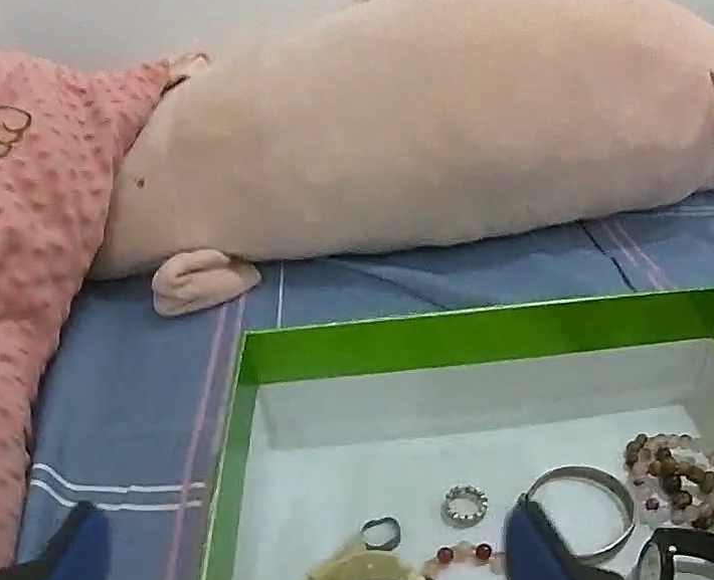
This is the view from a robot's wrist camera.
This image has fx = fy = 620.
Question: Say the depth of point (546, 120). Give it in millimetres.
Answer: I'd estimate 458 mm.

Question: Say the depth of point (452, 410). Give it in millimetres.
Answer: I'd estimate 335 mm.

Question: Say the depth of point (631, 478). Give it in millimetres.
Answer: I'd estimate 292 mm.

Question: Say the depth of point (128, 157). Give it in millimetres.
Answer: I'd estimate 499 mm.

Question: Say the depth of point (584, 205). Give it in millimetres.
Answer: I'd estimate 498 mm.

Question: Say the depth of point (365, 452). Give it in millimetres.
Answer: I'd estimate 329 mm.

